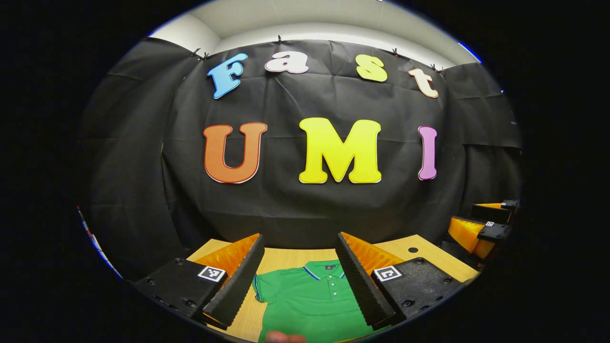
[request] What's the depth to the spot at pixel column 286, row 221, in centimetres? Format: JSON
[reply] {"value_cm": 58.9}
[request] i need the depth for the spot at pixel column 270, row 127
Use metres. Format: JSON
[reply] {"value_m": 0.580}
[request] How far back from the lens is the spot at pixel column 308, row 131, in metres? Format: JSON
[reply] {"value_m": 0.577}
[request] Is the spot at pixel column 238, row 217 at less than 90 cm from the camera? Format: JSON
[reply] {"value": true}
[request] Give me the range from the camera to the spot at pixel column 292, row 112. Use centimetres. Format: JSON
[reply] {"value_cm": 57.8}
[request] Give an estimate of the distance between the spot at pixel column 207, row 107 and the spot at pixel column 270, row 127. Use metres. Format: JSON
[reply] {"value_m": 0.374}
